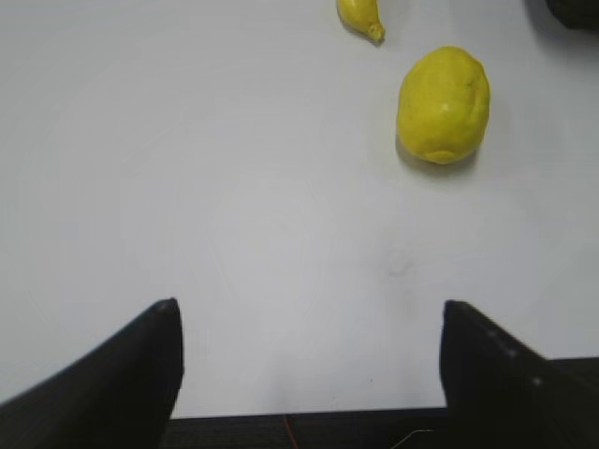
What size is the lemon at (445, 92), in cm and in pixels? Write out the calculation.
Real span: about 8.1 cm
Edges: (438, 163), (451, 47)
Apparent span = sqrt((451 - 438)^2 + (163 - 47)^2) = 117 px
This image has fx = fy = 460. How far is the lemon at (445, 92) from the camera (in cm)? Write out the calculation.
Distance from the camera = focal length * real span / apparent span = 460 * 8.1 / 117 = 31.8 cm
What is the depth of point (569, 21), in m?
0.394
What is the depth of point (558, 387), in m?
0.078
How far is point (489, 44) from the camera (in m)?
0.402
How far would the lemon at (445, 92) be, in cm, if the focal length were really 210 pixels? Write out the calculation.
Distance from the camera = focal length * real span / apparent span = 210 * 8.1 / 117 = 14.5 cm
